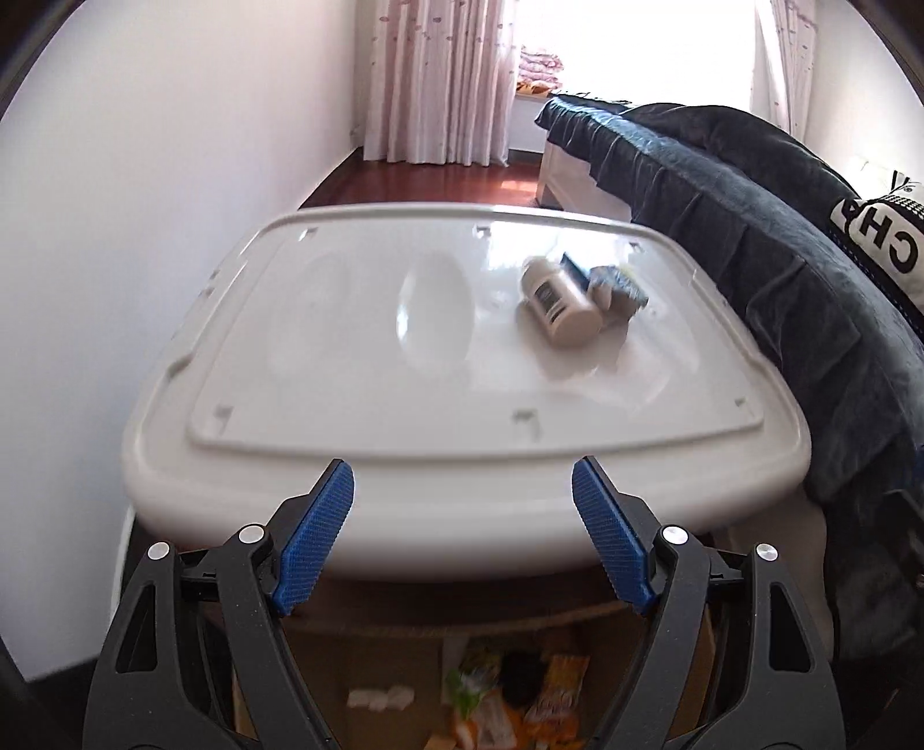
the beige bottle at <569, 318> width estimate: 44 mm
